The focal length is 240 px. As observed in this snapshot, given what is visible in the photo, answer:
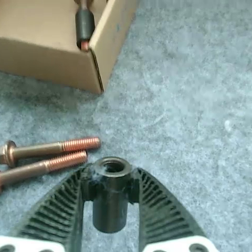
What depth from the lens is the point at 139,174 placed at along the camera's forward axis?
115mm

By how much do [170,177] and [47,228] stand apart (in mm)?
109

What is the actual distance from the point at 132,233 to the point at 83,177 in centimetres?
7.2

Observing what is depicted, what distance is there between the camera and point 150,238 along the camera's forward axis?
7.9 cm

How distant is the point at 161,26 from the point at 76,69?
0.10 m

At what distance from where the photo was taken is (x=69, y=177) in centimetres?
11.0

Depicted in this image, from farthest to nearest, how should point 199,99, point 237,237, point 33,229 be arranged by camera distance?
1. point 199,99
2. point 237,237
3. point 33,229

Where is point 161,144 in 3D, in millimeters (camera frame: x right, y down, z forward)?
(27, 14, 182)

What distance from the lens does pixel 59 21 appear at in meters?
0.24

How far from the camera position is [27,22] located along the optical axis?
237 millimetres

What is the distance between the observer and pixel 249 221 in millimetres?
158

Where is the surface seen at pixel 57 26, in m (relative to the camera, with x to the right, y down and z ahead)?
(-0.067, -0.098, 0.234)

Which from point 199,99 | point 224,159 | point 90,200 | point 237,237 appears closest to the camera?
point 90,200

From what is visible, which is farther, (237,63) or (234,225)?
(237,63)

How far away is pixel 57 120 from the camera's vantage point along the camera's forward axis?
0.642 feet

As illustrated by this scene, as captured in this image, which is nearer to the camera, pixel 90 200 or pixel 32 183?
pixel 90 200

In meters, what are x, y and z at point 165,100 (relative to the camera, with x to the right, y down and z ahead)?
(0.033, -0.022, 0.197)

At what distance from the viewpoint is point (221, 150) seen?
0.18 m

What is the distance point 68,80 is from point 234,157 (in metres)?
0.14

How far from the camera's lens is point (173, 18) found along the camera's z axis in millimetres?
232

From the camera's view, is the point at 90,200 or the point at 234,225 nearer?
the point at 90,200

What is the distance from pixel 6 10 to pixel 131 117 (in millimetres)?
179

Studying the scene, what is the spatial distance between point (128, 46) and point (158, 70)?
3.9 cm
